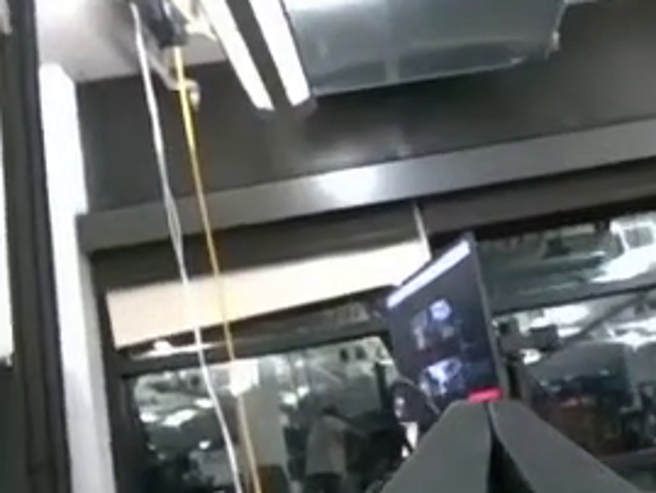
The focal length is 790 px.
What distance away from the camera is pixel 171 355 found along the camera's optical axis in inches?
149.98

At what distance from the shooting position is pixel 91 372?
374.1cm

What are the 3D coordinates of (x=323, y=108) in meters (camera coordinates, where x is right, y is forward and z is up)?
(-0.007, 3.918, 0.662)

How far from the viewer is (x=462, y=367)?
148.0cm

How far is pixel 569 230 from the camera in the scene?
3836 mm

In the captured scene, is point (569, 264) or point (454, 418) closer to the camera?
point (454, 418)

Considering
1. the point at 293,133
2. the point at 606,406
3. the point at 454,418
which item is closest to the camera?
the point at 454,418

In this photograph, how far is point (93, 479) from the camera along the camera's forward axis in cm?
357.4

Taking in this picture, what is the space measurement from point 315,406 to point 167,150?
56.23 inches

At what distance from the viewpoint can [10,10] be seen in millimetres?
915

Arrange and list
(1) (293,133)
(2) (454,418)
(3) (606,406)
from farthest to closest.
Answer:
(1) (293,133) → (3) (606,406) → (2) (454,418)

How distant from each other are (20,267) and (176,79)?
126.18 inches

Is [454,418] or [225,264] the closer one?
[454,418]

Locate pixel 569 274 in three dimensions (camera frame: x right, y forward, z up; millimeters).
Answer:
(1195, 3793, -139)

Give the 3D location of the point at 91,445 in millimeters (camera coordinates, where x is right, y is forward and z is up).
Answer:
(-1042, 3619, -893)

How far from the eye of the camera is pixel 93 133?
13.177 feet

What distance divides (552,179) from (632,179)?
39.2cm

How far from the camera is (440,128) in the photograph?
3841 millimetres

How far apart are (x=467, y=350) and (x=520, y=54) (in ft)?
8.063

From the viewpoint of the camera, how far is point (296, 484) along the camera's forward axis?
3582 mm

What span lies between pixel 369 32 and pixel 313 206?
87.0 centimetres

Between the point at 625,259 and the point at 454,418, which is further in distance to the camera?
the point at 625,259

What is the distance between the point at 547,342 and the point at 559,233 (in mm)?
550
